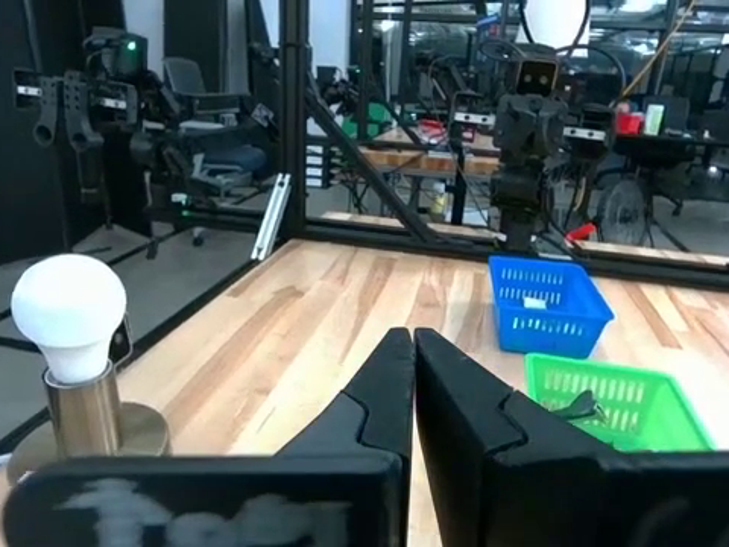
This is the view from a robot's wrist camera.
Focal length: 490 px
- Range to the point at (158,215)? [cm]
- 88.5 cm
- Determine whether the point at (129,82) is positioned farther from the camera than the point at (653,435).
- yes
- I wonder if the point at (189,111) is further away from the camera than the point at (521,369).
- yes
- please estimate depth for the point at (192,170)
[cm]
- 86.9 cm
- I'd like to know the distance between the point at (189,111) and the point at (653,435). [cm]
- 78.4 cm
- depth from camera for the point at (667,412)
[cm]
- 36.4 cm
